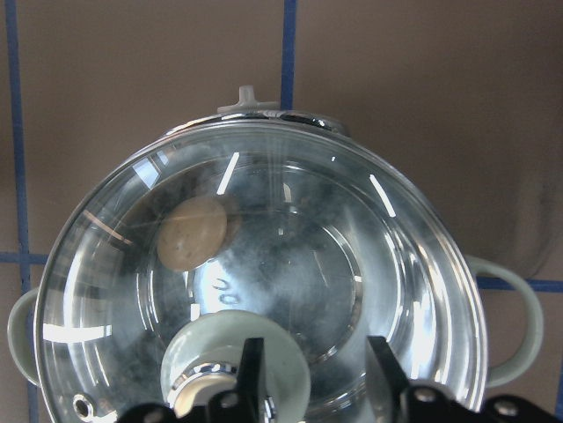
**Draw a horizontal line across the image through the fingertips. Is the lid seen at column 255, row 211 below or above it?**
above

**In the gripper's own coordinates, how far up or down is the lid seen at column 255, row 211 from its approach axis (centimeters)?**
up by 4.6

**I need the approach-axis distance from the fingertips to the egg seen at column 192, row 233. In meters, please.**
0.119

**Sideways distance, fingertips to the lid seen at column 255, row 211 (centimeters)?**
left by 3.3

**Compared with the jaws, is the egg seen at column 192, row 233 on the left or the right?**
left

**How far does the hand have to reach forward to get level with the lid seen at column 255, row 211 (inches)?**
5.5

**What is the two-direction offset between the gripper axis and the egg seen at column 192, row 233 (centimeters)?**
left by 7.4 / up by 3.3

